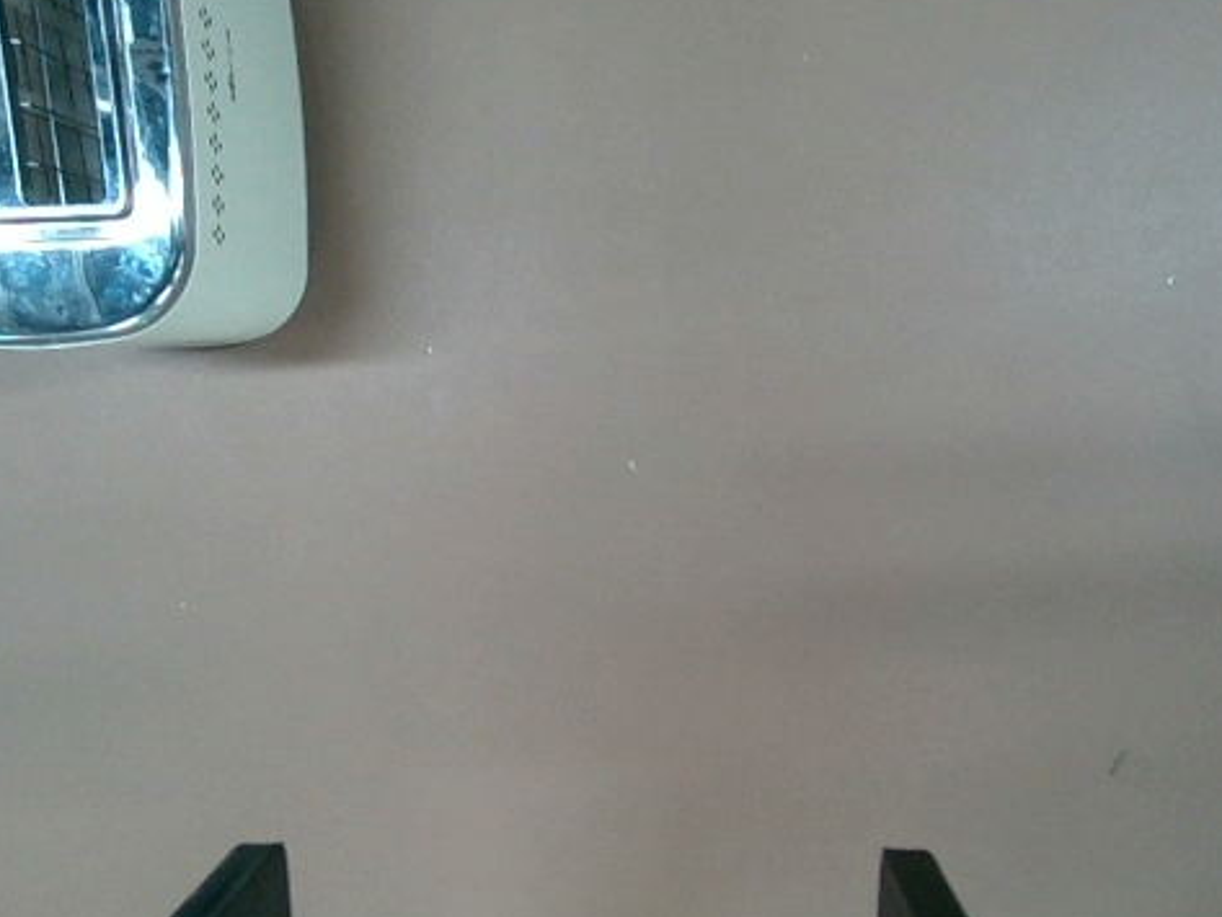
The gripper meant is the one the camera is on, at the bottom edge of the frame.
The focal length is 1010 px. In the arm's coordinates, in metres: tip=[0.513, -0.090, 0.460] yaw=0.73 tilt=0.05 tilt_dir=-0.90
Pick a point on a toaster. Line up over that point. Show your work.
Toaster: at (55, 81)
Where the gripper would land: (632, 526)
Error right in the image: about -0.243 m
Error up in the image: about 0.222 m
Image right, in the arm's axes = (cos(yaw), sin(yaw)) = (cos(0.73), sin(0.73)) = (0.745, 0.667)
Image up, in the arm's axes = (-sin(yaw), cos(yaw)) = (-0.667, 0.745)
Move = error right * image right + error up * image up = -0.243 * (0.745, 0.667) + 0.222 * (-0.667, 0.745) = (-0.329, 0.003) m
Goal = tip + move = (0.513, -0.090) + (-0.329, 0.003) = (0.184, -0.087) m
Distance to move = sqrt((-0.329)^2 + 0.003^2) = 0.329 m
Already lined up (within 0.02 m)? 0.329 >= 0.02, so no
